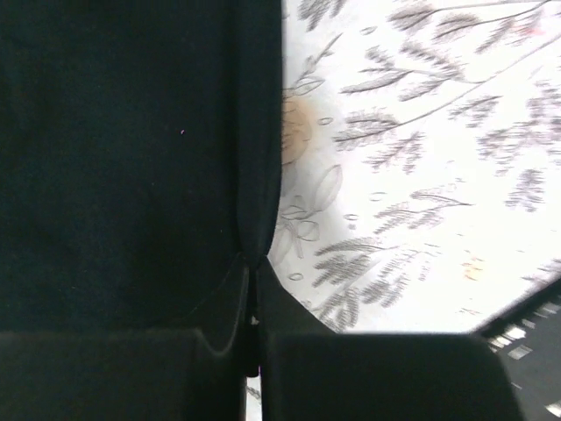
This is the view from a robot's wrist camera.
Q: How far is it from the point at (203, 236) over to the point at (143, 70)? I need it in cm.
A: 7.2 cm
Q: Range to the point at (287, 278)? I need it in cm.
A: 16.2 cm
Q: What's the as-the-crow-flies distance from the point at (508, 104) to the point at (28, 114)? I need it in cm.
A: 19.2 cm
